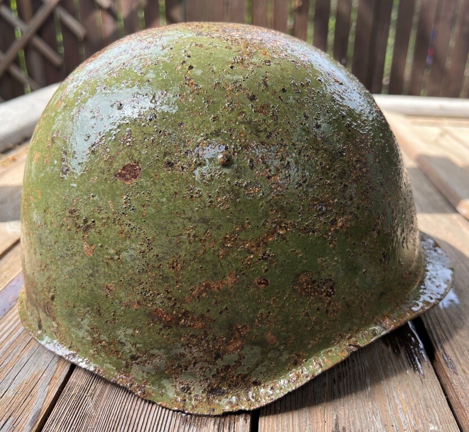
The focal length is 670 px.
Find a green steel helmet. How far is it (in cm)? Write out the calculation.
Location: (219, 219)
Opposite edges: (23, 192), (445, 256)
Span in pixels = sqrt((445 - 23)^2 + (256 - 192)^2) = 427 px
Physical span ≈ 27.0 cm
Distance = focal length * physical span / span in pixels = 670 * 27.0 / 427 = 42.4 cm
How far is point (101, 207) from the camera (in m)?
0.415
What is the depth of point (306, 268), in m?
0.421
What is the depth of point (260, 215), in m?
0.410
